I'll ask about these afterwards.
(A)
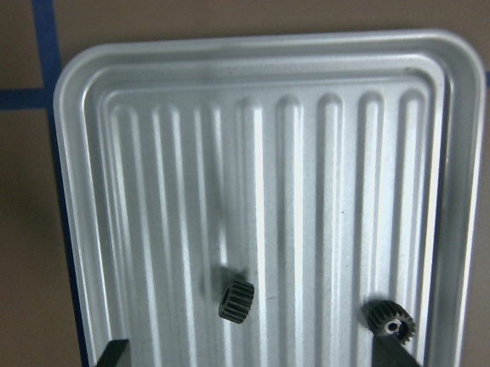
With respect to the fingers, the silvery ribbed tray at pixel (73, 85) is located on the left.
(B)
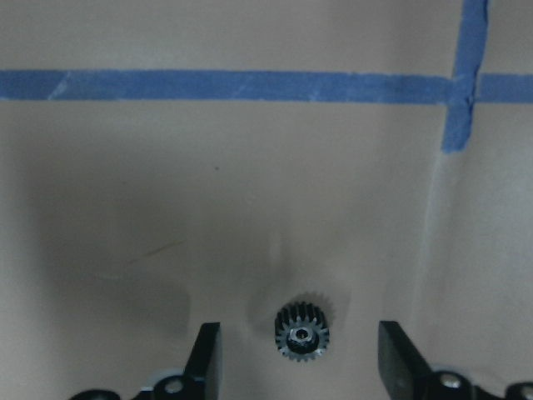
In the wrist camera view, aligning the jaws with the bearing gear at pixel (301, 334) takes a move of 1 mm right and 2 mm up.
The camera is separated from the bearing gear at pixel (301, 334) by 161 mm.
